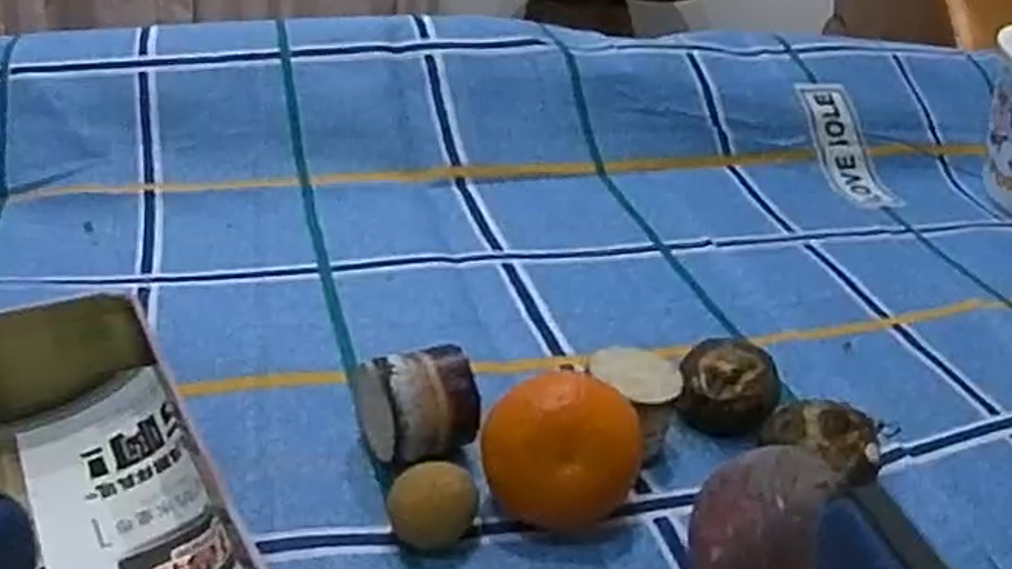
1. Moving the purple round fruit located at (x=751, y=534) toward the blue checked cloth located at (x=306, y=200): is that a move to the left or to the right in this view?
left
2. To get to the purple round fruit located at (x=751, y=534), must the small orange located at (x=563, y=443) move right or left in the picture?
right
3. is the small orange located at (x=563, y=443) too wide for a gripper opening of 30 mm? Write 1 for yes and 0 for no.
1
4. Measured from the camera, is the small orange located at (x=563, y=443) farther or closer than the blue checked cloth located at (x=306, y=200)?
closer
